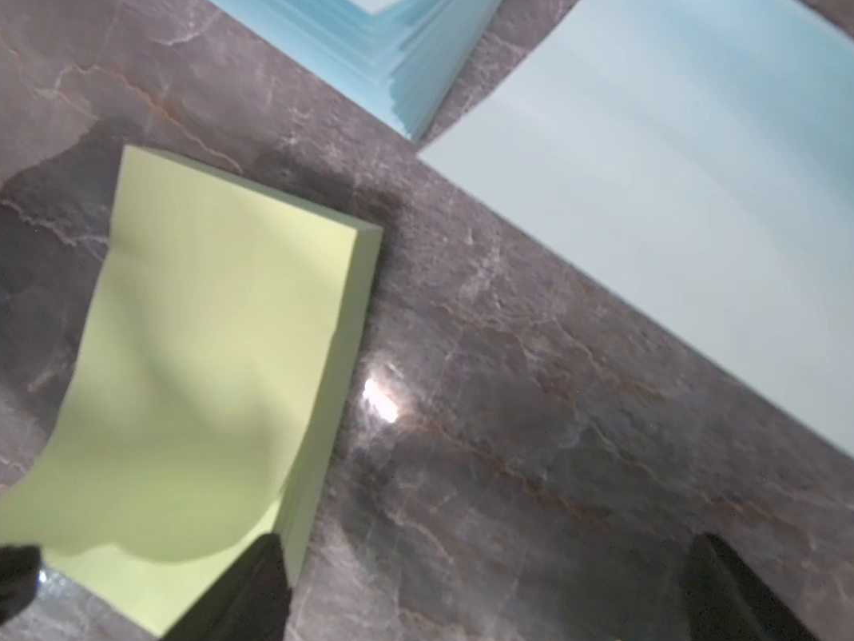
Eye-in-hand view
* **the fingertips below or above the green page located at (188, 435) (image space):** below
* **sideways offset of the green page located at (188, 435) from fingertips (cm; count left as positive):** 5.6
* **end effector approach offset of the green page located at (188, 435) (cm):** 1.5
